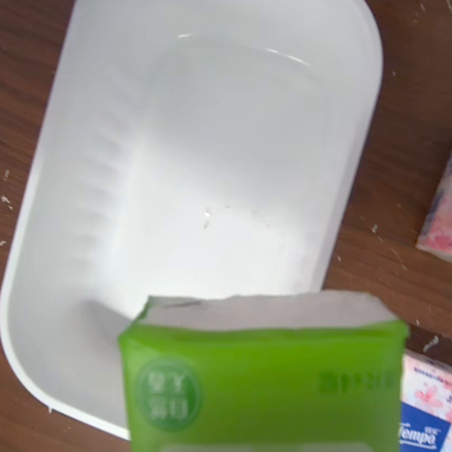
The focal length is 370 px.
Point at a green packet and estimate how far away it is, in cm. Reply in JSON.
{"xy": [260, 423], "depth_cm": 7.0}
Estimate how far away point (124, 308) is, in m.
0.264
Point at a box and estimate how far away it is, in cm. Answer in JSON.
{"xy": [27, 218], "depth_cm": 21.4}
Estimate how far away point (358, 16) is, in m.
0.188
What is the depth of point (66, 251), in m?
0.244
